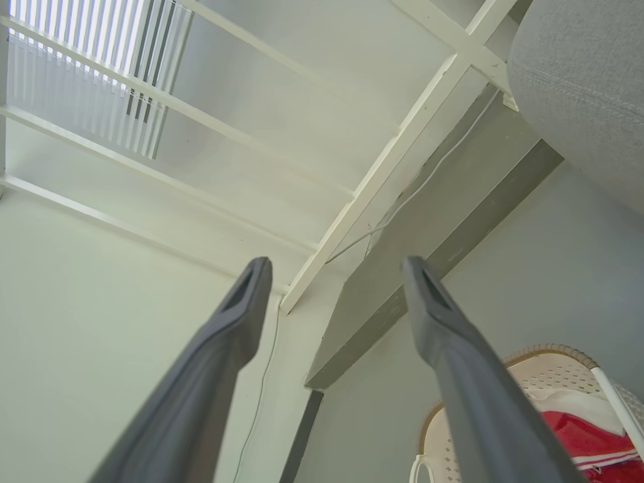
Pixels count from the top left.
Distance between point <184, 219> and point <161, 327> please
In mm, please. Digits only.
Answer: 309
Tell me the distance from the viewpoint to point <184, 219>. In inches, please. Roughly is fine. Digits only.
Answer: 37
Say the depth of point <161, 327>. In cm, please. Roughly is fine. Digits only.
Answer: 91
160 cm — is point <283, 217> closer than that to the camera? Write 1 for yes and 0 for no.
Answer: 1
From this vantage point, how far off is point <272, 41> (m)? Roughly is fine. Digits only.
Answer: 0.81
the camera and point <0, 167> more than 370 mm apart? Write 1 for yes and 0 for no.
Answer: 1
